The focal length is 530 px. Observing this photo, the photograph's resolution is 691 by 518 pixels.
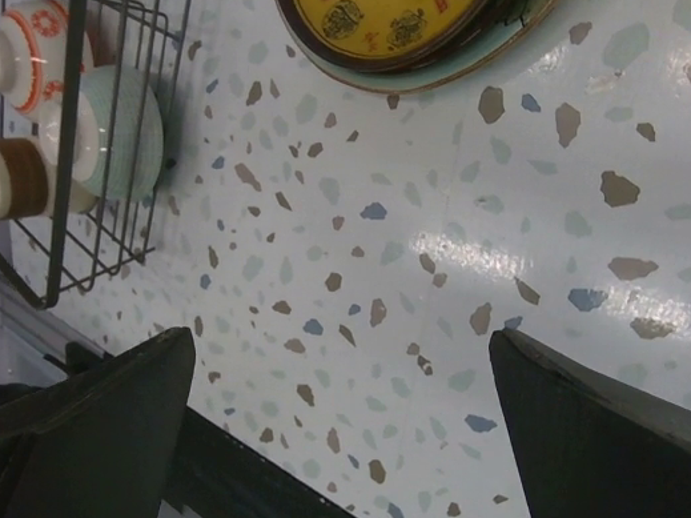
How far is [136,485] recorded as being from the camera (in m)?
0.11

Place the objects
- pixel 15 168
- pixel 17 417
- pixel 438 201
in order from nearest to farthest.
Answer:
pixel 17 417 < pixel 438 201 < pixel 15 168

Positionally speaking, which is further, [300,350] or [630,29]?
[300,350]

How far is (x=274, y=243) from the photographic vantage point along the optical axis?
393 mm

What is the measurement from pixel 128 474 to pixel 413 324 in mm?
246

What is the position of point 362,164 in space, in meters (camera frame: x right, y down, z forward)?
(0.011, -0.060, 0.334)

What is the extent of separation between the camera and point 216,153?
16.28 inches

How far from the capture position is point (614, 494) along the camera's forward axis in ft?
0.26

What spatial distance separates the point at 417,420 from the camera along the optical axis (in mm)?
344

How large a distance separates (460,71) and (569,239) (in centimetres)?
10.1

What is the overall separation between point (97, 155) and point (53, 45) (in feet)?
0.39

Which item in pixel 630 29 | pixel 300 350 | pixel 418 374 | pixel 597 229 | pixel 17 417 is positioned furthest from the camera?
pixel 300 350

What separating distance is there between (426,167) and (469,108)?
41 mm

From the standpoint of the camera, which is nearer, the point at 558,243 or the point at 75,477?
the point at 75,477

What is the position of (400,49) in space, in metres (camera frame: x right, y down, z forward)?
(0.027, -0.105, 0.265)

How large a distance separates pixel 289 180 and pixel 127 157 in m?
0.13

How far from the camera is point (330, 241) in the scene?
361mm

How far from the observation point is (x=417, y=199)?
31.6 centimetres

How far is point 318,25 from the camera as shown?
0.29m

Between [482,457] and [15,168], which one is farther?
[15,168]

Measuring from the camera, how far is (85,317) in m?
0.60

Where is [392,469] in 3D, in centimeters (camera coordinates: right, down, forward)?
(3.3, 14.8, 36.4)

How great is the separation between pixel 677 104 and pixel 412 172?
0.449 ft
